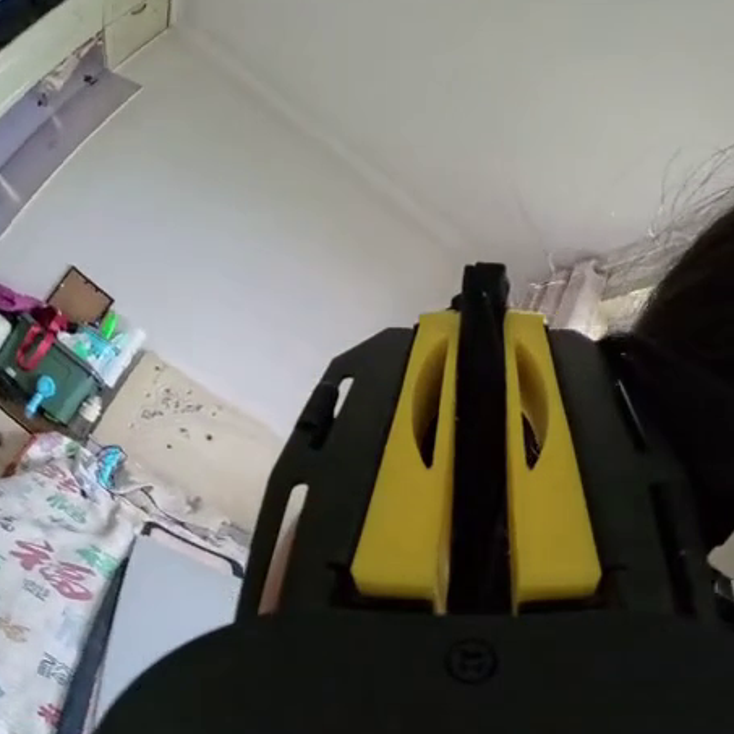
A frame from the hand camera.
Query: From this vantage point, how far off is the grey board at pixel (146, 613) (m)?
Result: 1.355
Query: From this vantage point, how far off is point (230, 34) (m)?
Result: 3.373
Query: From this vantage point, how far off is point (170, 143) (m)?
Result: 3.648
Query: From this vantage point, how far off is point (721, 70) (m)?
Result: 1.519
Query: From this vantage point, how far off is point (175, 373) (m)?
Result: 3.620
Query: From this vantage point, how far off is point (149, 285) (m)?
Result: 3.528
